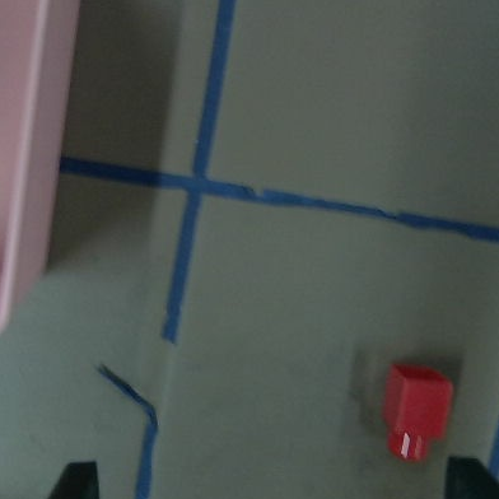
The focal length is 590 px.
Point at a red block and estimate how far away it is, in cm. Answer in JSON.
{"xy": [419, 392], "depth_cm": 36.6}
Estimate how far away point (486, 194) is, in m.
0.382
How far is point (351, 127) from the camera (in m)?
0.371
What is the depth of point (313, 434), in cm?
40.2
